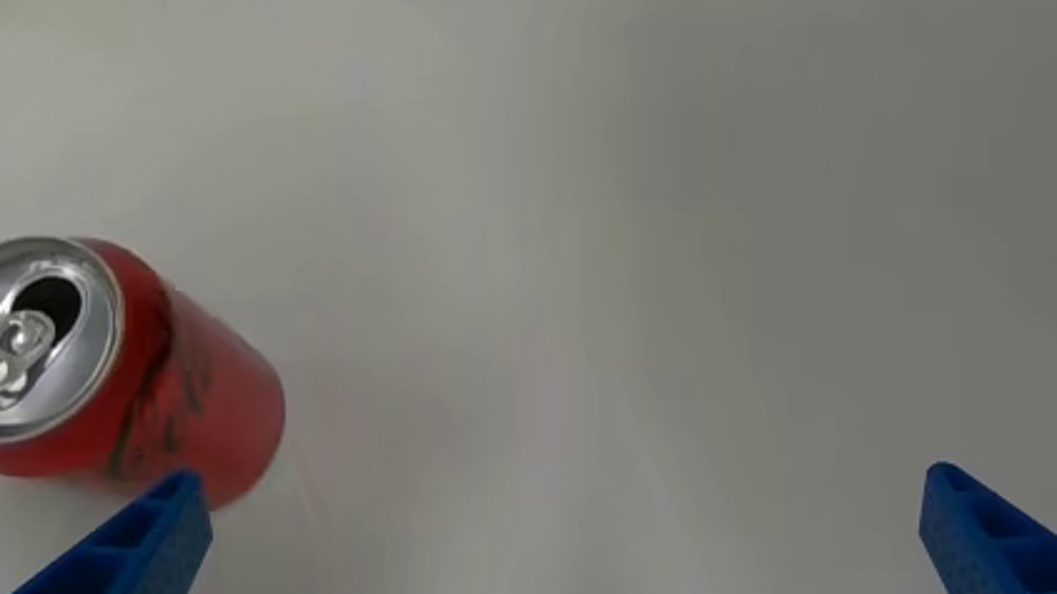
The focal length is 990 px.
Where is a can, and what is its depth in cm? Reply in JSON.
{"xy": [63, 357], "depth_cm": 24.6}
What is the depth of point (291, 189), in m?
0.396
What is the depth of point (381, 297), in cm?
37.5
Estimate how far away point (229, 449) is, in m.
0.309
